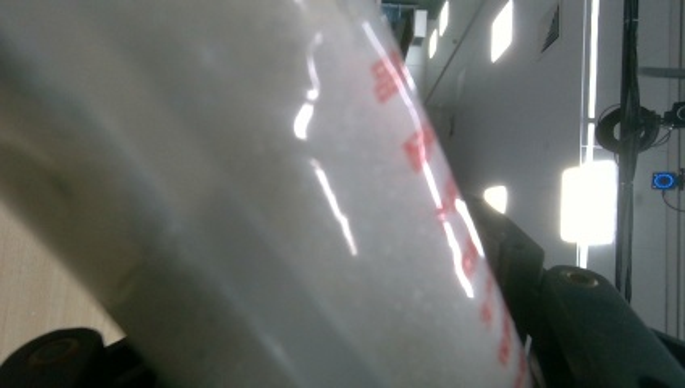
### Find the distance between the point at (622, 319) and the camera.
A. 4.2 centimeters
B. 6.5 centimeters
C. 2.8 centimeters
B

### The point at (650, 369) is how far from the camera?
A. 2.8 centimeters
B. 21.4 centimeters
C. 5.5 centimeters
D. 10.8 centimeters
C

### What's the camera depth reading for the point at (605, 296)?
A. 4.6 centimeters
B. 3.0 centimeters
C. 10.8 centimeters
D. 7.1 centimeters
D

### How much distance separates the camera from the point at (601, 301)?
A. 25.0 centimeters
B. 3.7 centimeters
C. 13.2 centimeters
D. 6.9 centimeters
D

### Quick one: depth of the point at (656, 362)?
A. 5.6 centimeters
B. 3.2 centimeters
A

### Distance of the point at (584, 319) relative to the point at (632, 364)?
1.0 centimeters

### Depth estimate for the point at (584, 319), please.
A. 3.0 centimeters
B. 6.5 centimeters
B

### what depth is the point at (632, 364) at
A. 5.6 centimeters
B. 2.6 centimeters
C. 12.1 centimeters
D. 1.2 centimeters
A

